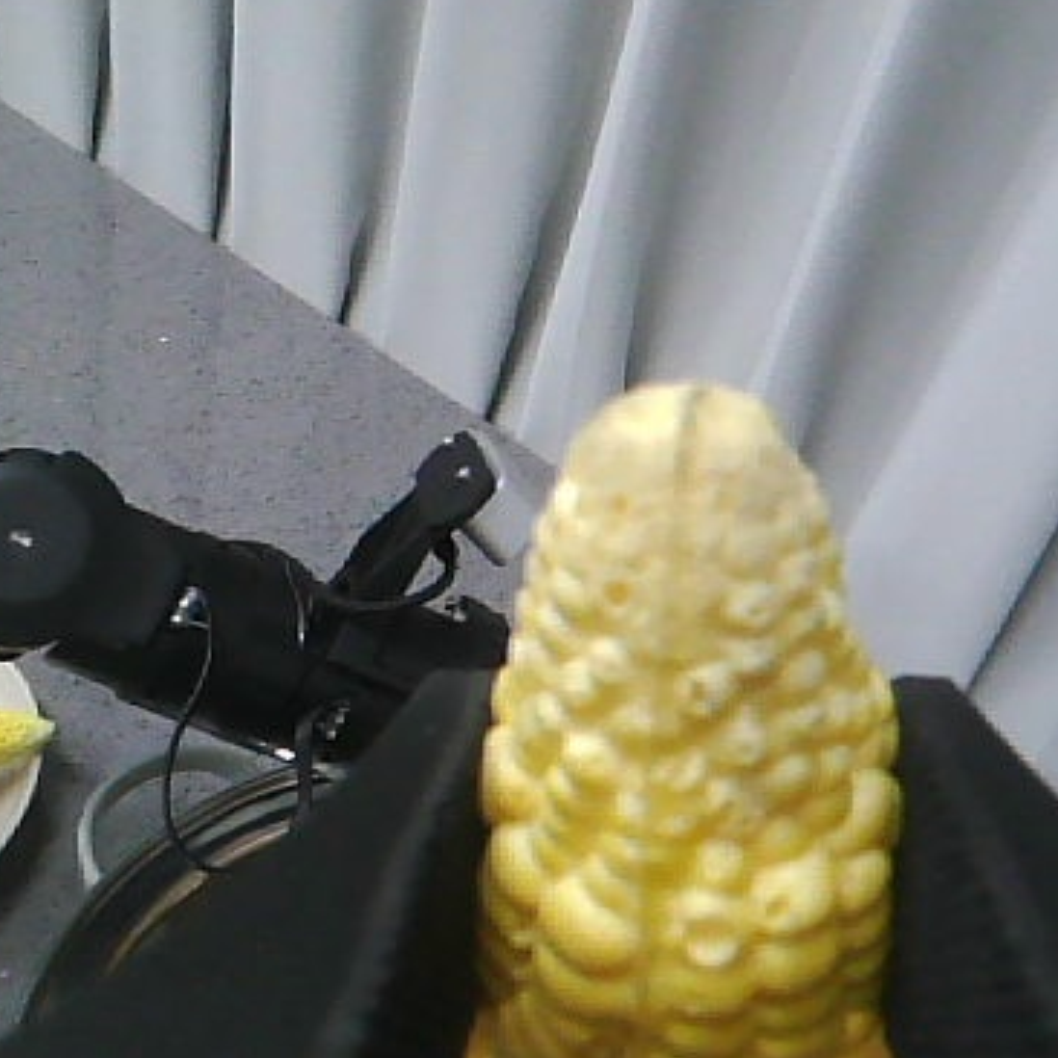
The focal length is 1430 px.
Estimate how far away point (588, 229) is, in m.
0.769
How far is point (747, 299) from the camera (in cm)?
77.5
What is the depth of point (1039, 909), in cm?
8.2
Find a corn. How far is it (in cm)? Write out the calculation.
Pixel: (692, 802)
Endpoints: (484, 773), (888, 773)
Apparent span = 888 - 484 = 404 px
True span ≈ 2.9 cm
Depth = focal length × true span / apparent span = 1430 × 2.9 / 404 = 10.3 cm
